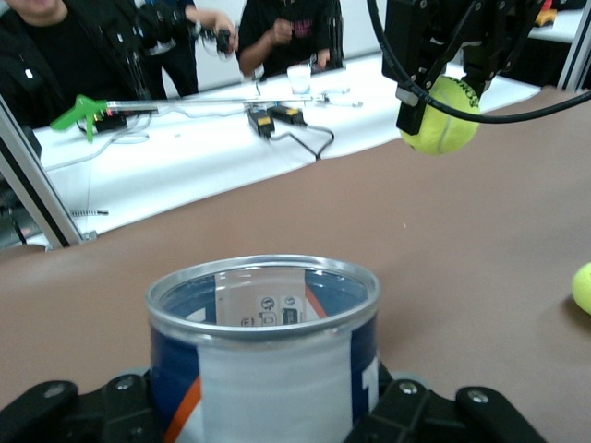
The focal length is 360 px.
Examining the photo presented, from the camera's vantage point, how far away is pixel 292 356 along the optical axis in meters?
0.08

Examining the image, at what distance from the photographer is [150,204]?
2.273 feet

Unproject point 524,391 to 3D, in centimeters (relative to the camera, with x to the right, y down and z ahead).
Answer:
(22.3, 16.4, 34.8)

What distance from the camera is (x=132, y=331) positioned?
0.44 meters

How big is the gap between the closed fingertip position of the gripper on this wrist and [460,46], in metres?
0.26

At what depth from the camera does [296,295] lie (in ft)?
0.48

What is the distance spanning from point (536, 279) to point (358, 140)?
484 mm

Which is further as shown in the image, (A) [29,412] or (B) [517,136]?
(B) [517,136]

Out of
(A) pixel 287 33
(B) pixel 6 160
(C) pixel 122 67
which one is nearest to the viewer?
(B) pixel 6 160

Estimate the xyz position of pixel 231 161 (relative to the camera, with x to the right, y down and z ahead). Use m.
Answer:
(-0.150, -0.144, 0.804)

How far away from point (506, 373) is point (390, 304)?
14.0 cm

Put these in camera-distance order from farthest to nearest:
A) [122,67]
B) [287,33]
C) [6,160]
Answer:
1. [287,33]
2. [122,67]
3. [6,160]

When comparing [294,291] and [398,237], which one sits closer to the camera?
[294,291]

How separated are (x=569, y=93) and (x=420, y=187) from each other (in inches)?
23.58

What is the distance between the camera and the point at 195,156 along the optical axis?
2.762ft

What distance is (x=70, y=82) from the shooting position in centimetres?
121.7

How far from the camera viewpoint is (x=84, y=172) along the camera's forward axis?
0.83 metres

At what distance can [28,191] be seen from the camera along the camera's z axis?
51.1cm

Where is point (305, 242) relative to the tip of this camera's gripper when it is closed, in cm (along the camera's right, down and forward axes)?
(2.1, -3.6, 38.9)

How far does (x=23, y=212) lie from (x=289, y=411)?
2.349 feet

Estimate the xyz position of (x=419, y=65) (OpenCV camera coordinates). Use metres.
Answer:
(0.093, -0.121, 0.271)

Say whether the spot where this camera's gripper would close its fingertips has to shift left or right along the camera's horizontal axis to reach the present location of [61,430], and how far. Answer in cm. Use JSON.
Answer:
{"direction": "left", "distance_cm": 5.4}

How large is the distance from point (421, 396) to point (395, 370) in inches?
11.65

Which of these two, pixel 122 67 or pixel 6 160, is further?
pixel 122 67

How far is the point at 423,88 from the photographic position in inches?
10.91

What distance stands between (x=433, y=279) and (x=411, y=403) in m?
0.40

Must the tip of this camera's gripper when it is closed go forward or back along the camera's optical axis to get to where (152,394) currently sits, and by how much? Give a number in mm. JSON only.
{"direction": "back", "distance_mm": 59}
